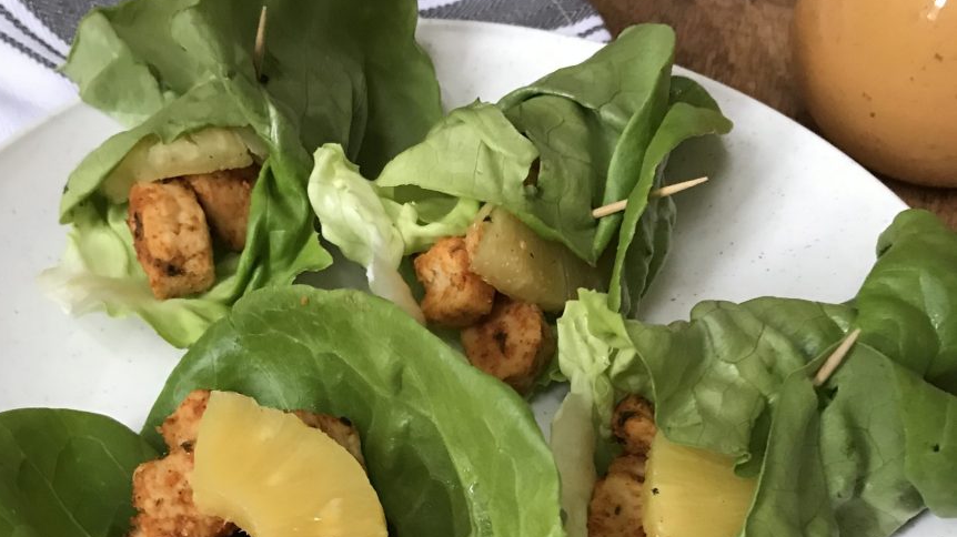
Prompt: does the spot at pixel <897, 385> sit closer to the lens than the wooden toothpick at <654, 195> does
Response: Yes.

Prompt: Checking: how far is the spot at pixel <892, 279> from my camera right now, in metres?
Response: About 0.39 metres.

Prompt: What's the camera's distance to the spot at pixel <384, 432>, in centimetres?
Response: About 40 centimetres.

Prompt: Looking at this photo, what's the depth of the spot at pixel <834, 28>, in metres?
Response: About 0.48 metres.

